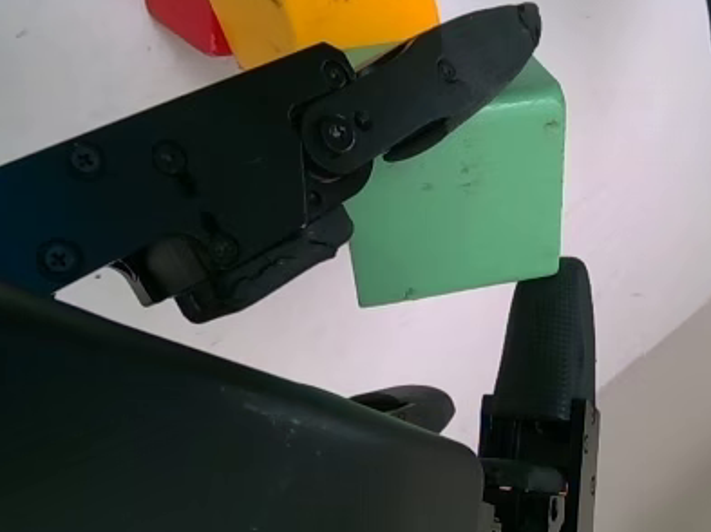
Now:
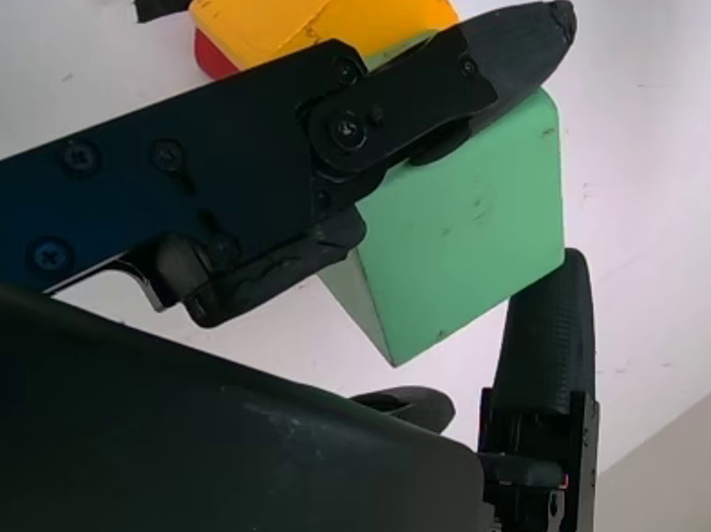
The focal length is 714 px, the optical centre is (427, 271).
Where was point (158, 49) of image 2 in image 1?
[108, 1]
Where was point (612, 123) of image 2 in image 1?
[565, 58]
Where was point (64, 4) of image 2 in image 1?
out of view
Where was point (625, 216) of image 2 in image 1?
[585, 150]
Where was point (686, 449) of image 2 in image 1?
[663, 379]
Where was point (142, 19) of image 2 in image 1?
out of view
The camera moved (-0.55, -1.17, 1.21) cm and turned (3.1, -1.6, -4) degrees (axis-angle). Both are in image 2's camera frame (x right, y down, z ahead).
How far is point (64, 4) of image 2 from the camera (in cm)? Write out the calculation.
Match in image 1: out of view, so can't triangulate
Estimated depth ≈ 20.6 cm
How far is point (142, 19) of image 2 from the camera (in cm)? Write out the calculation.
Match in image 1: out of view, so can't triangulate
Estimated depth ≈ 22.2 cm
